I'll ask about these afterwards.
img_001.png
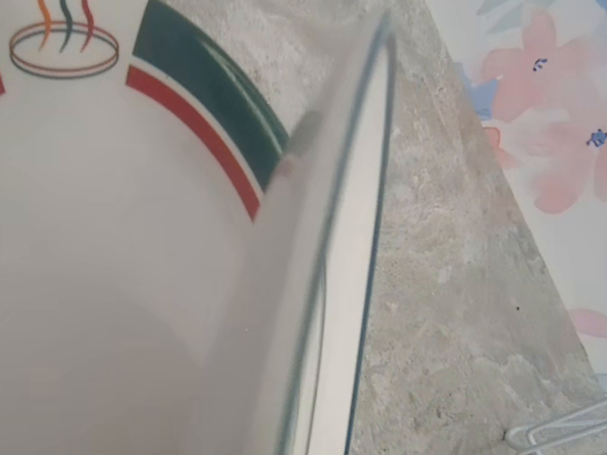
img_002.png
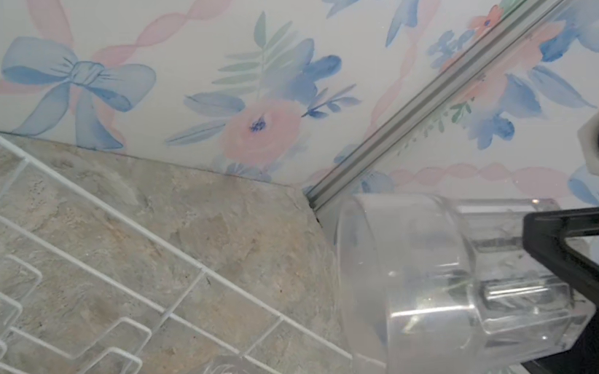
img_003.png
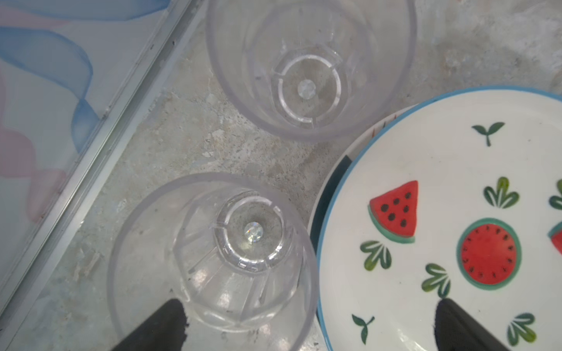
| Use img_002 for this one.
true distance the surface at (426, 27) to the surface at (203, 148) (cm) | 34.2 |
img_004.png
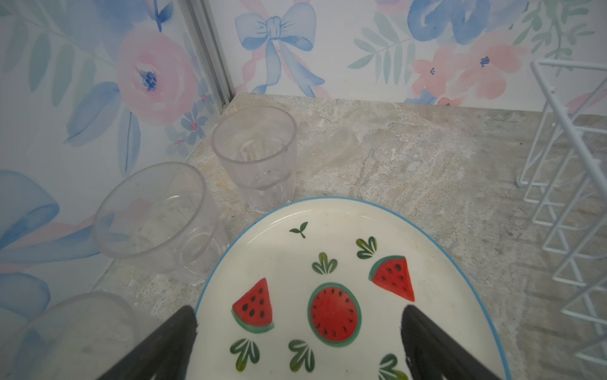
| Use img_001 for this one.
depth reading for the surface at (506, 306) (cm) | 46.4 |
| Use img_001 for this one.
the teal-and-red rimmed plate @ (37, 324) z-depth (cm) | 16.0 |
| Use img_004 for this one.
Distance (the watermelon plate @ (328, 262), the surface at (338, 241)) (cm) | 2.2 |
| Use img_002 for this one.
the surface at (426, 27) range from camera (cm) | 67.8 |
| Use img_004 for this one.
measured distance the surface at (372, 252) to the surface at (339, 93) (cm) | 32.0 |
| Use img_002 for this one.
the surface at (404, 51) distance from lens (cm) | 69.9 |
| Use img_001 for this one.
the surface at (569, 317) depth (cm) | 56.6 |
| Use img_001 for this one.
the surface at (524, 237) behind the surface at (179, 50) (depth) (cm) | 31.1 |
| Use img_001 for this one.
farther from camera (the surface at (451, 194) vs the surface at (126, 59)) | surface at (451, 194) |
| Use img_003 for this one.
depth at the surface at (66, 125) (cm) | 22.5 |
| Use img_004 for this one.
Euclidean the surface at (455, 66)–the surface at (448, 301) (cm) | 34.2 |
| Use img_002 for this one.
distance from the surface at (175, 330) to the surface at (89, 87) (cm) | 24.2 |
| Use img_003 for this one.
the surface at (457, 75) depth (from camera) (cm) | 17.7 |
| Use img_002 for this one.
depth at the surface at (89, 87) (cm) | 49.1 |
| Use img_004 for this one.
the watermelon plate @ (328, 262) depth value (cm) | 18.4 |
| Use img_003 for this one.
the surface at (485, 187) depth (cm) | 14.8 |
